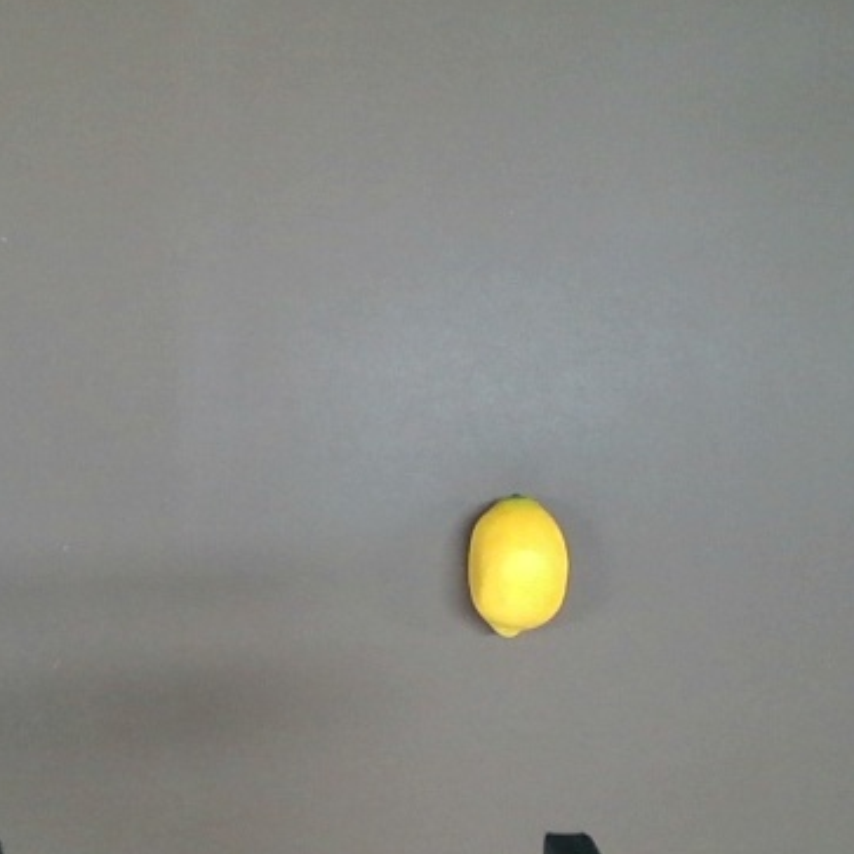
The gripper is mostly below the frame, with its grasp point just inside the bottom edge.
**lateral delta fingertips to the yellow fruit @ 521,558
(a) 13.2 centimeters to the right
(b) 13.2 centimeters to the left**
a

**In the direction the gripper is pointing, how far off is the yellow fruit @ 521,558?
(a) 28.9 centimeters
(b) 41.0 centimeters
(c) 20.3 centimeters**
b

